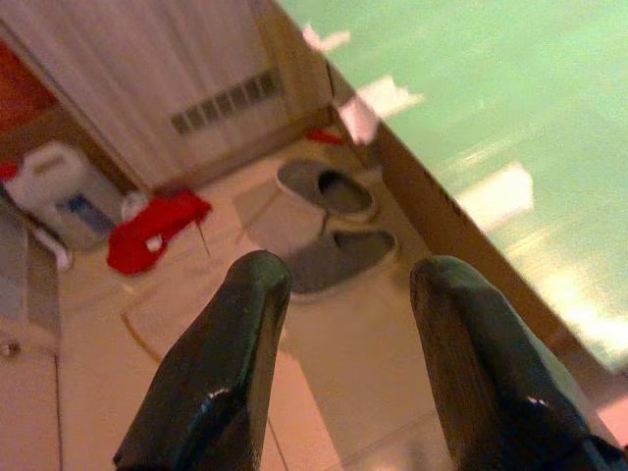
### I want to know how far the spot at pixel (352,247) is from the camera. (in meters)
0.834 m

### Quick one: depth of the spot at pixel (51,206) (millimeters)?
851 mm

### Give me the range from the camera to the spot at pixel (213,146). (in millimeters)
906 mm

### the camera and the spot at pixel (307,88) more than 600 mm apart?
yes

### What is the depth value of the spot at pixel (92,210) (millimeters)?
891 mm

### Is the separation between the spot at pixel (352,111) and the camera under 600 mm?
yes

